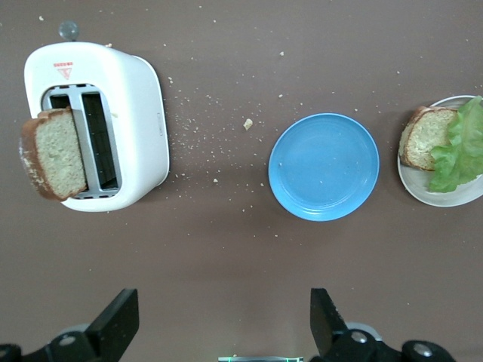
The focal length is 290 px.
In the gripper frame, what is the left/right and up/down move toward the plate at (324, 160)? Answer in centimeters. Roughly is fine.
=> right: 16, up: 7
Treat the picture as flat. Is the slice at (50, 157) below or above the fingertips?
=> above
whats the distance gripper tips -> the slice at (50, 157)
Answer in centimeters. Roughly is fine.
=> 29
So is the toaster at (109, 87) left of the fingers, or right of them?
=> left
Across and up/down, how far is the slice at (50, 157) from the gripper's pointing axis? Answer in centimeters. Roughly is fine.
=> left: 21, up: 8
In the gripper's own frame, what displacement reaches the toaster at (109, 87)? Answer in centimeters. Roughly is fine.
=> left: 16, up: 17, forward: 21
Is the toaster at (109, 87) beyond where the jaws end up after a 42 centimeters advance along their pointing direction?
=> no
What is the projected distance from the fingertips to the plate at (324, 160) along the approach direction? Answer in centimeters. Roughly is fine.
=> 38
